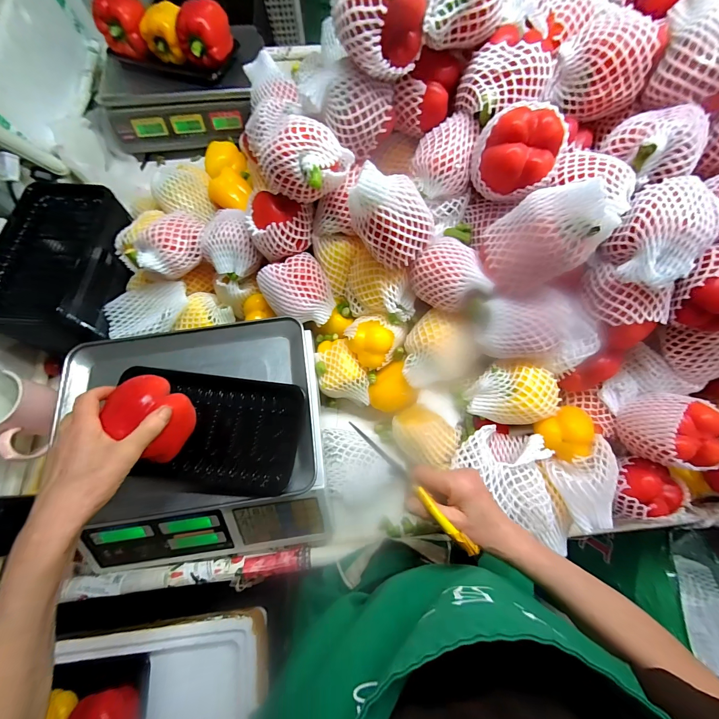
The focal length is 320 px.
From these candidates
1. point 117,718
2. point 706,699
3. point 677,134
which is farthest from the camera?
point 117,718

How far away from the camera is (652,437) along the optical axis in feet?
1.318

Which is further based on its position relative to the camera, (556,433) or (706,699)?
(556,433)

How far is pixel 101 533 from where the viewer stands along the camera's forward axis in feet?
1.350

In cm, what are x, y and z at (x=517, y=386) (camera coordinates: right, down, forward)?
(20.3, 3.5, 40.9)

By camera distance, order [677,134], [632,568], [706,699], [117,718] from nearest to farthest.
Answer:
[706,699], [677,134], [117,718], [632,568]

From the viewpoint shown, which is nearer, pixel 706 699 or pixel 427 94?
pixel 706 699

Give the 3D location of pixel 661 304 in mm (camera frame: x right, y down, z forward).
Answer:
(355, -65, 374)

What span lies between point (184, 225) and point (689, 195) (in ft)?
2.039

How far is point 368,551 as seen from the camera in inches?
15.80

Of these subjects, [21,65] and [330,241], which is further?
[21,65]

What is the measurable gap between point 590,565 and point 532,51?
0.812 m

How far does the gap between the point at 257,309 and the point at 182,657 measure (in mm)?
547

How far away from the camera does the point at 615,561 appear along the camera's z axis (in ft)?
1.862

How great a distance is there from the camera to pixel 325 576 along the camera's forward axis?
0.421 metres

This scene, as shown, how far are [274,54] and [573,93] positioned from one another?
847 mm

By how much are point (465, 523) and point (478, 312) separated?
24.3cm

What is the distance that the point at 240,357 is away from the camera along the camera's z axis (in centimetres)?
45.5

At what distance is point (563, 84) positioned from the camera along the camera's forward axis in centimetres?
39.8

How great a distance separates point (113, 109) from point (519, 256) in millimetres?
844

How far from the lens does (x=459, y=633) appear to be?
0.532ft

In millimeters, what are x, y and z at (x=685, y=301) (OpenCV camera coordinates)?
(388, -69, 378)

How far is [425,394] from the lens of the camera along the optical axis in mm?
446
